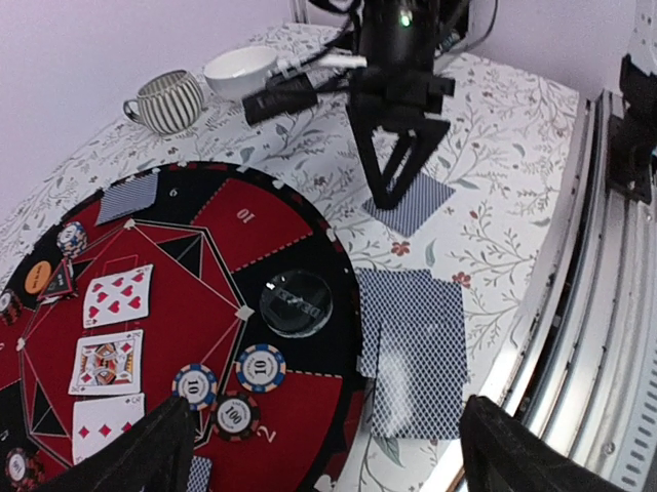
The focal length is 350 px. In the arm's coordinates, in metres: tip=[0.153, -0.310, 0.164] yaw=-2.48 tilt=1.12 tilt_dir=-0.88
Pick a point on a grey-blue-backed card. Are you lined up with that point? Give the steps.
Grey-blue-backed card: pixel (427, 194)
Spot straight below the gripper: (343, 452)
Gap right in the picture ≈ 0.095 m
Gap up in the picture ≈ 0.239 m
Picture right, in the arm's axes = (cos(yaw), sin(yaw)) = (cos(-2.48), sin(-2.48)) = (-0.789, -0.614)
Picture up, in the arm's axes = (-sin(yaw), cos(yaw)) = (0.614, -0.789)
Move = gap right * picture right + gap up * picture up = 0.095 * (-0.789, -0.614) + 0.239 * (0.614, -0.789) = (0.072, -0.247) m
New position = tip + move = (0.153, -0.310) + (0.072, -0.247) = (0.225, -0.557) m
Distance to move = sqrt(0.072^2 + (-0.247)^2) = 0.257 m
Lined up (within 0.02 m)? 0.257 >= 0.02, so no
